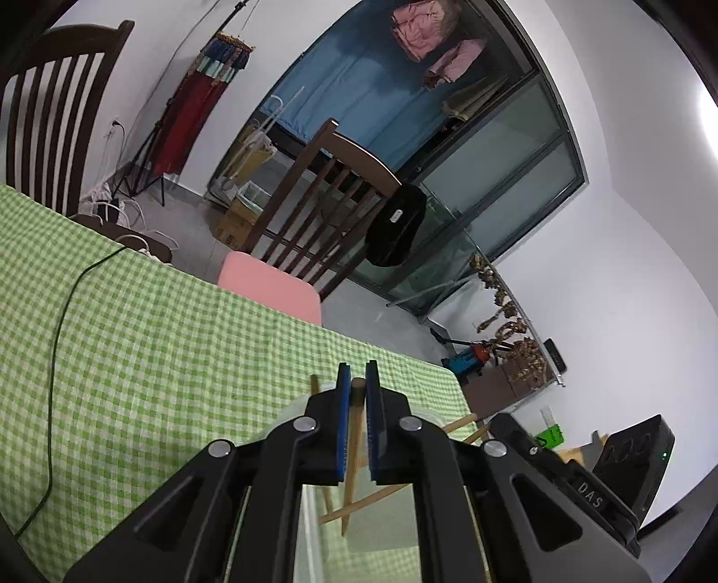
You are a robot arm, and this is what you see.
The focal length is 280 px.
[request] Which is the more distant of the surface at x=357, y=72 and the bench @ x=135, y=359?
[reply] The surface at x=357, y=72.
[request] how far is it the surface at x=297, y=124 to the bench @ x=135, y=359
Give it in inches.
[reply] 107.3 in.
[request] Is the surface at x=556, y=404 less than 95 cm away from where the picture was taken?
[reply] No.
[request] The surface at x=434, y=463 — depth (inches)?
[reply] 2.4 in.
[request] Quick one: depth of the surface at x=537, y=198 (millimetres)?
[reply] 1976 mm.
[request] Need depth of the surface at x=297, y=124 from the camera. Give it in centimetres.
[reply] 223.9 cm.
